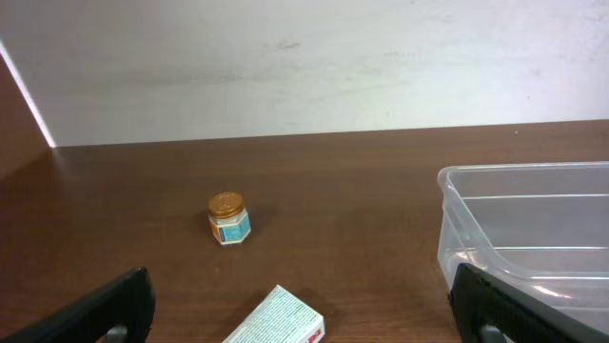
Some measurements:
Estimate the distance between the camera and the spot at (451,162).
498 mm

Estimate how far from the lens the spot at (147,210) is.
432 mm

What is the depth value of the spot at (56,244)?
380 mm

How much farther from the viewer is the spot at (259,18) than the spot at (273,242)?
174 mm

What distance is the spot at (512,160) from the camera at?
488 mm

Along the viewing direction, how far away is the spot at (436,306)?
273 mm

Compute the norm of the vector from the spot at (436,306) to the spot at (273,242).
180 mm

